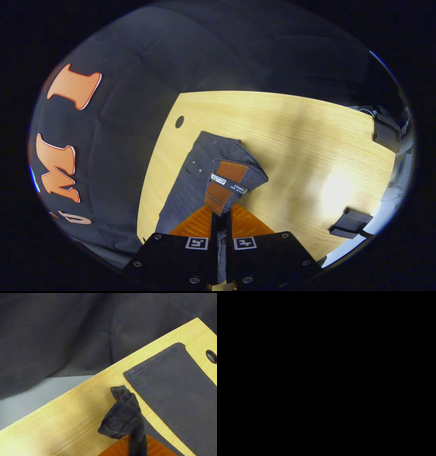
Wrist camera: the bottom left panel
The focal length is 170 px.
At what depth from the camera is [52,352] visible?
0.79 metres

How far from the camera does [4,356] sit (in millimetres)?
620

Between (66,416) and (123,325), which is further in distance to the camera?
(123,325)

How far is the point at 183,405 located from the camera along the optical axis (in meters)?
0.33

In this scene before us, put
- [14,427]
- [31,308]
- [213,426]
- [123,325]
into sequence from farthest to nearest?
[123,325] → [31,308] → [213,426] → [14,427]

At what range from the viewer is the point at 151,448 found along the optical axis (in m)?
0.11

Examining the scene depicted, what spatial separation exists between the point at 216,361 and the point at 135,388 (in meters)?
0.31

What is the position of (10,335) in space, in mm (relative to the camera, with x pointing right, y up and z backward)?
(-386, 156, -548)

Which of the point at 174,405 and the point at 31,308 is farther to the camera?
the point at 31,308

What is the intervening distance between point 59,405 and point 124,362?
0.16m

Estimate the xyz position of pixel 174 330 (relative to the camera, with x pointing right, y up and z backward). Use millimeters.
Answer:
(185, 143, -437)

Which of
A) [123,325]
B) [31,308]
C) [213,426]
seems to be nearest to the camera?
[213,426]

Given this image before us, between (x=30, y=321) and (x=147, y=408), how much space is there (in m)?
0.53

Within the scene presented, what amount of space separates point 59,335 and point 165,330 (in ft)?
1.62

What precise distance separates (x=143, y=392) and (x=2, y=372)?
0.71m

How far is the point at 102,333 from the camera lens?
828 mm

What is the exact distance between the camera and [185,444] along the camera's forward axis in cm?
28.5

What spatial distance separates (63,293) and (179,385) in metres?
0.51

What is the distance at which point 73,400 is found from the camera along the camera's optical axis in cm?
27.4

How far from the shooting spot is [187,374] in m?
0.37

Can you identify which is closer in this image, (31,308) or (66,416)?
(66,416)

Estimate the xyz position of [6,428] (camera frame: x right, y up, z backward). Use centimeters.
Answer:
(-16.7, -9.7, -21.9)

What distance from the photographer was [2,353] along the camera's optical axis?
1.963 feet
